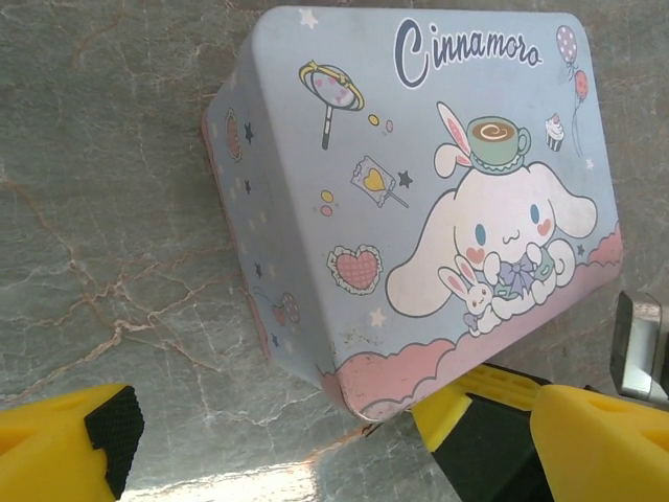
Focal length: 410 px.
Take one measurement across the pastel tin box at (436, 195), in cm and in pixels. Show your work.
Real span ≈ 18.3 cm
Edges: (230, 230), (609, 166)
Apparent span = √((609 - 230)² + (230 - 166)²) = 384 px
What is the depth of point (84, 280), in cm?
15.4
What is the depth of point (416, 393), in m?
0.136
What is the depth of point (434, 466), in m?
0.238
